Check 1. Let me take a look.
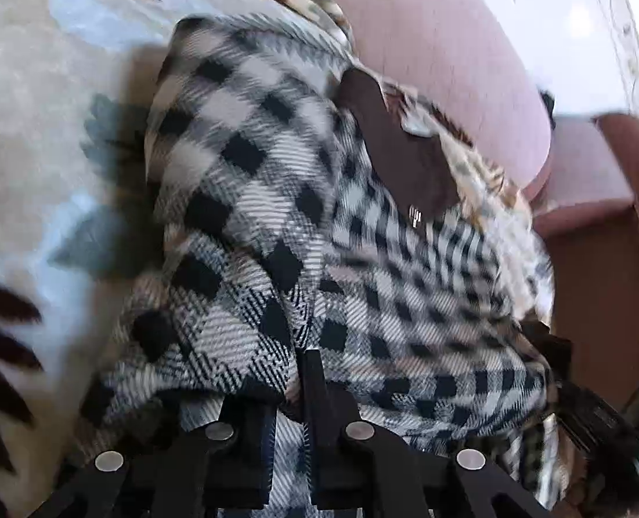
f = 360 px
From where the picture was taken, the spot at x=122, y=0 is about fifteen centimetres away.
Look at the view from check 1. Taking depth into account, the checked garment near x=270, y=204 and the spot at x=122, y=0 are seventeen centimetres apart.
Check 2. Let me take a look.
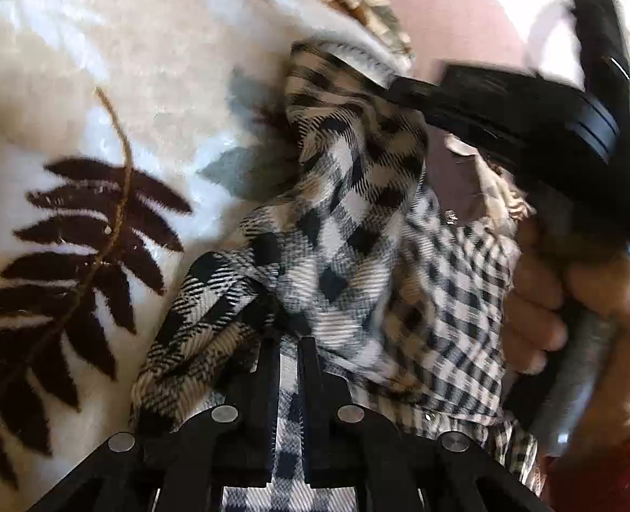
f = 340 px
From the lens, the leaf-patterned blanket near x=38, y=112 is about nine centimetres away.
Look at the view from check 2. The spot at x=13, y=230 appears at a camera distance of eight centimetres.
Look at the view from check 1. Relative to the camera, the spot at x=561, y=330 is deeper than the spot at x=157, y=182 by fifty-eight centimetres.
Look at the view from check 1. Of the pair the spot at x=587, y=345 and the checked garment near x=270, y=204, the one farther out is the spot at x=587, y=345.
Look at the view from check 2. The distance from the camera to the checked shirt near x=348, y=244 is fifteen centimetres.
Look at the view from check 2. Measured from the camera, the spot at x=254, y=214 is fourteen centimetres away.
